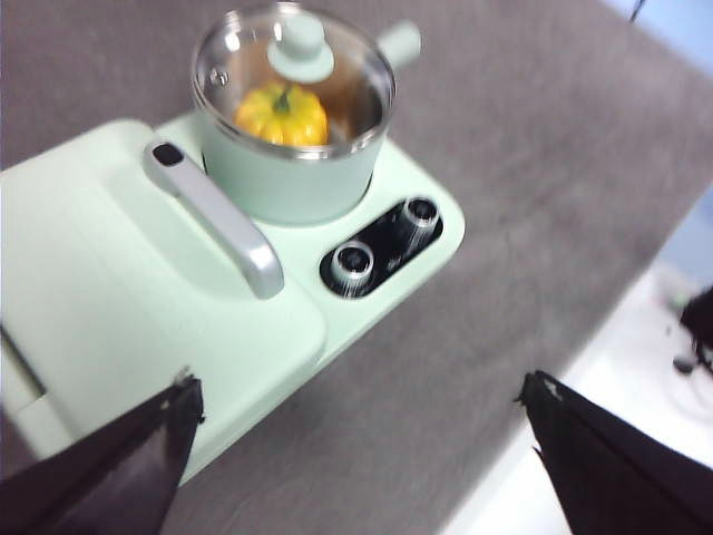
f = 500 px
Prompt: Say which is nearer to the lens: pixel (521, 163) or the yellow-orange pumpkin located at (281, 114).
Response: The yellow-orange pumpkin located at (281, 114) is closer to the camera.

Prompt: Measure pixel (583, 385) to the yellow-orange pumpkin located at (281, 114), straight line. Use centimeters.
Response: About 36.3 centimeters apart.

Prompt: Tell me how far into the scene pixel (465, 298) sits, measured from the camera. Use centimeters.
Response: I'd say 49.6 centimeters.

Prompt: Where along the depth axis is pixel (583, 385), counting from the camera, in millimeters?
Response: Roughly 471 millimeters.

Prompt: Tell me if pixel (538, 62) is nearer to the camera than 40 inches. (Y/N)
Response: Y

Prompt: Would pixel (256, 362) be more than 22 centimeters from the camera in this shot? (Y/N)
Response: Y

